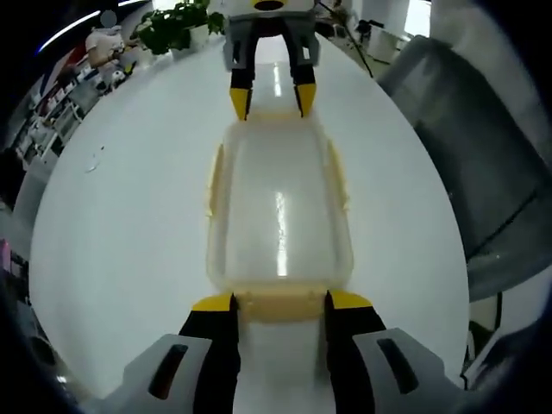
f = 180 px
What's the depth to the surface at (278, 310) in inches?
4.4
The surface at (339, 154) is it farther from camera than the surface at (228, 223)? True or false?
true
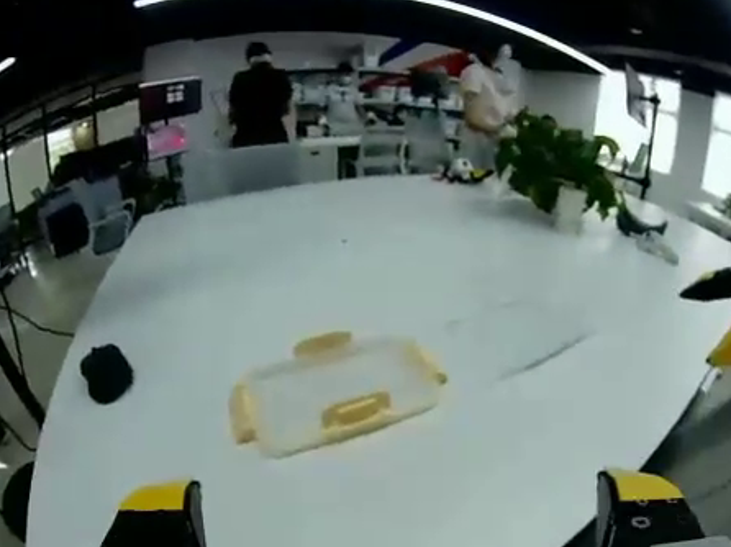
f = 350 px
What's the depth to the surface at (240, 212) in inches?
36.5
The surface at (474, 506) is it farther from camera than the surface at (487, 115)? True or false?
false
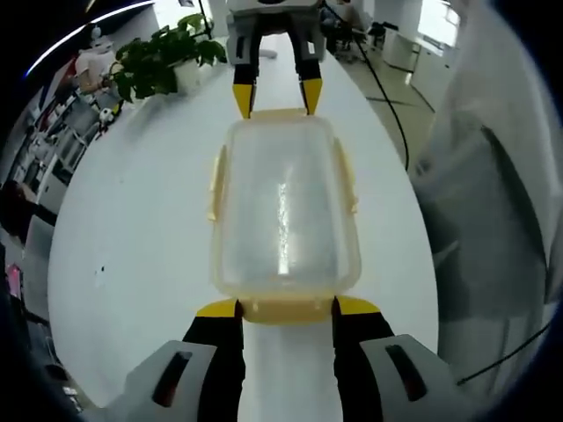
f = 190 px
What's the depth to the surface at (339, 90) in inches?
15.5
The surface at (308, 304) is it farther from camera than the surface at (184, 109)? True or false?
false
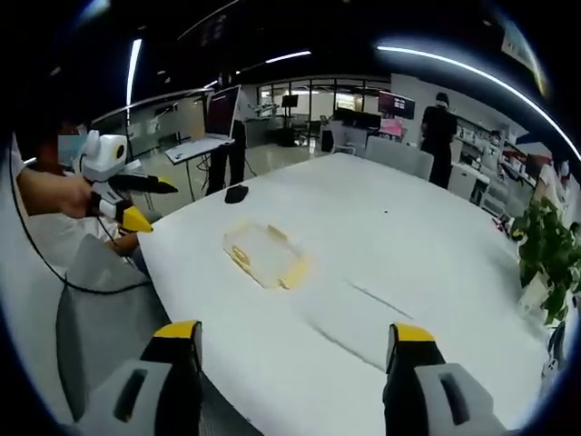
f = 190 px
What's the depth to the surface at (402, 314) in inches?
10.4
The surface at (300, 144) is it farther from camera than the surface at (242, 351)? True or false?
true
